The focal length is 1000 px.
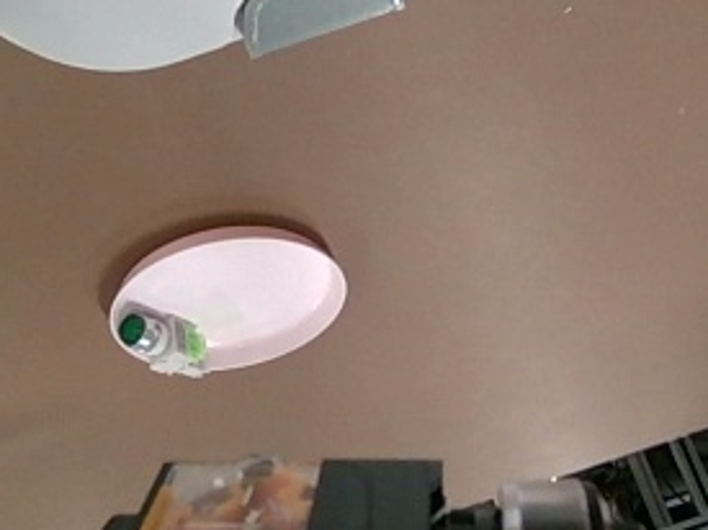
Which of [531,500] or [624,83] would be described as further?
[624,83]

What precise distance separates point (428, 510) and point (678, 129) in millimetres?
680

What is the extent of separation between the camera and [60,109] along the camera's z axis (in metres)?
0.607

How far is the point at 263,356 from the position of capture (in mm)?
849

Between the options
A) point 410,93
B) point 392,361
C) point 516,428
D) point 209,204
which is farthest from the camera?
point 516,428

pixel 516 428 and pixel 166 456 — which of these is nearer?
pixel 166 456

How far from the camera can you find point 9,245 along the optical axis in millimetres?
701

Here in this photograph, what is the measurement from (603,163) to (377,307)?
0.235m

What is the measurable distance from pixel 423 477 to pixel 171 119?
0.518 meters

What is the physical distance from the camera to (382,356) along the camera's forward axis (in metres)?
0.951

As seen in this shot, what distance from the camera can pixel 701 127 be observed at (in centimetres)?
76.4

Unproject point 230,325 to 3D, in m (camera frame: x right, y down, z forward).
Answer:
(-0.098, 0.048, 0.826)

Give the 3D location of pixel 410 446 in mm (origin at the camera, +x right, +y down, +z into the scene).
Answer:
(66, 204, 1139)

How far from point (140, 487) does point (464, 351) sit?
0.367 m

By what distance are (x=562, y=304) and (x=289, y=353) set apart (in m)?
0.264

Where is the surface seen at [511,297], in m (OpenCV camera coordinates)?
(0.146, 0.029, 0.914)

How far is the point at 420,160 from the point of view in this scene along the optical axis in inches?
28.43

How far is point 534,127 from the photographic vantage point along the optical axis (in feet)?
2.359

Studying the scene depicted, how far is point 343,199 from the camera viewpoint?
29.13 inches

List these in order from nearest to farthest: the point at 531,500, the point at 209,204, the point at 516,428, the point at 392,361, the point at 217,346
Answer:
the point at 531,500 → the point at 209,204 → the point at 217,346 → the point at 392,361 → the point at 516,428

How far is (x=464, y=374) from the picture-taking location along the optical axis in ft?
3.354

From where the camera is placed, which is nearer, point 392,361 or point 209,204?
point 209,204
